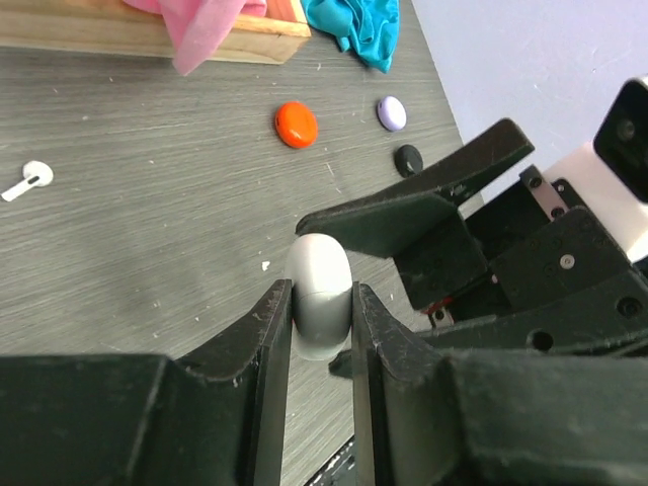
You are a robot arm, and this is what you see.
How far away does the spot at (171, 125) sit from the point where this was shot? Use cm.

33.6 cm.

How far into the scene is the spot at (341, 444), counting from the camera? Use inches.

15.0 in.

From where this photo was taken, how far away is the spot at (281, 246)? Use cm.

38.8 cm.

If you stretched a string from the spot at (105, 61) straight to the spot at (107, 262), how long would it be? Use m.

0.162 m.

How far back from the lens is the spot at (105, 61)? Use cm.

30.9 cm.

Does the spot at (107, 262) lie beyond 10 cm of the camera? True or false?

True.

